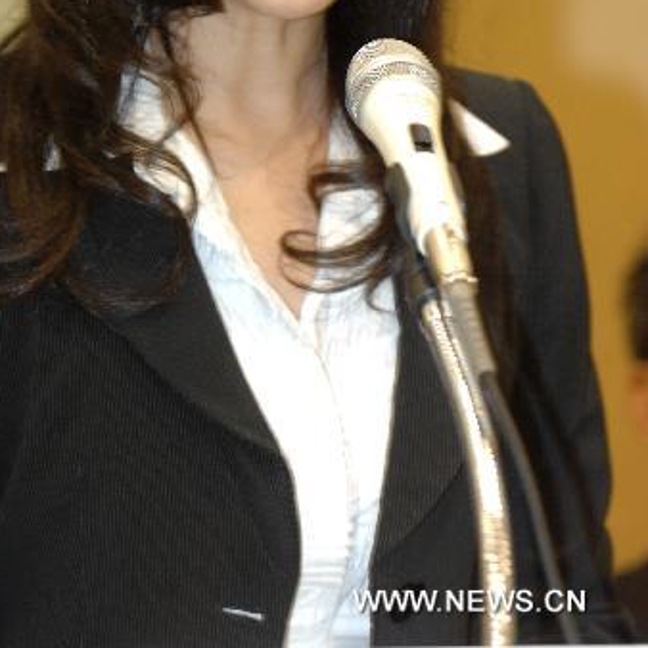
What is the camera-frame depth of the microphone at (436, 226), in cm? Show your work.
Edges: (415, 48), (478, 377)
Physical span across the line of sight ≈ 14.5 cm
Span in the image = √((478 - 415)² + (377 - 48)²) = 335 px
Focal length ≈ 6580 px
Distance = focal length × physical span / span in the image = 6580 × 14.5 / 335 = 284.8 cm
